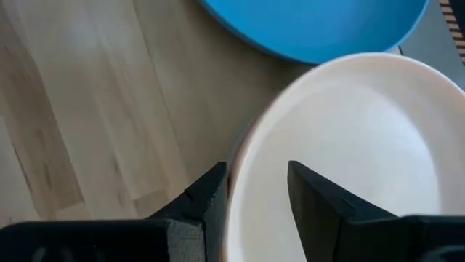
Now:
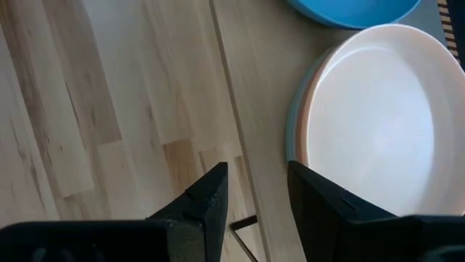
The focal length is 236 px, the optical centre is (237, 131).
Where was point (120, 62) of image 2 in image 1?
[76, 111]
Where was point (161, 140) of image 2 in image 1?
[131, 195]
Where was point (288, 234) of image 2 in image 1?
out of view
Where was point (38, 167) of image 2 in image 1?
out of view
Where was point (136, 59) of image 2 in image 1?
[94, 106]
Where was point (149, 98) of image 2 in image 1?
[112, 149]
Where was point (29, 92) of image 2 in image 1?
out of view
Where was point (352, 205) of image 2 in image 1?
on the gripper
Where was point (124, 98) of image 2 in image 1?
[83, 152]
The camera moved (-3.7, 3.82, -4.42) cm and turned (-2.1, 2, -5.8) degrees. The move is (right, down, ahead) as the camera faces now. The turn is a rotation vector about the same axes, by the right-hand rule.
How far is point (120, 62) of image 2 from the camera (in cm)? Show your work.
Match in image 1: (76, 111)
Lens distortion: small
Corrected for the turn = (76, 111) rotated by (2.1, -2, 5.8) degrees = (66, 85)
Parallax in x = 66 − 120 = -54 px
Pixels from centre = 66 − 237 = -171 px
Depth = (focal length × move right − pixels from centre × move ahead) / parallax = (236 × (-3.7) − (-171) × (-4.42)) / (-54) = (-873.2 − 755.82) / (-54) = -1629.02 / (-54) = 30.2 cm
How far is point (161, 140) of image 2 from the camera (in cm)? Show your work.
Match in image 1: (131, 195)
Lens distortion: small
Corrected for the turn = (131, 195) rotated by (2.1, -2, 5.8) degrees = (116, 175)
Parallax in x = 116 − 161 = -45 px
Pixels from centre = 116 − 237 = -121 px
Depth = (focal length × move right − pixels from centre × move ahead) / parallax = (236 × (-3.7) − (-121) × (-4.42)) / (-45) = (-873.2 − 534.82) / (-45) = -1408.02 / (-45) = 31.3 cm
